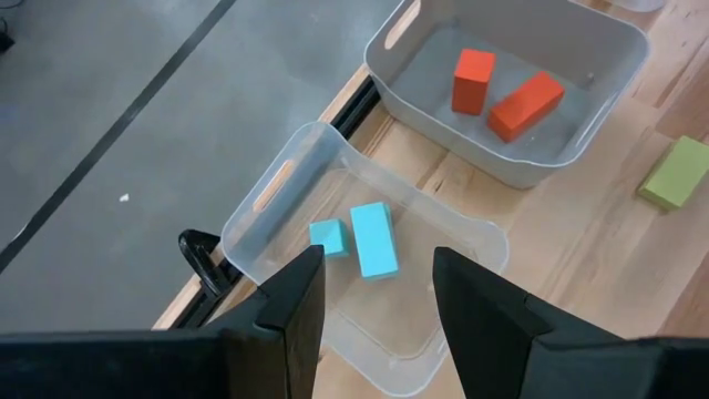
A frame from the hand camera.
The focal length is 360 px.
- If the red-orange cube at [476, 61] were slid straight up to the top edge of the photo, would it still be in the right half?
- yes
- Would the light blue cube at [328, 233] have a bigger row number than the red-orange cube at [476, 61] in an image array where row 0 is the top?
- yes
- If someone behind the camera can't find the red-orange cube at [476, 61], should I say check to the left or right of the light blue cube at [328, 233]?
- right
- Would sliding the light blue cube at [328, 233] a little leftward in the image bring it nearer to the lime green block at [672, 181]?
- no
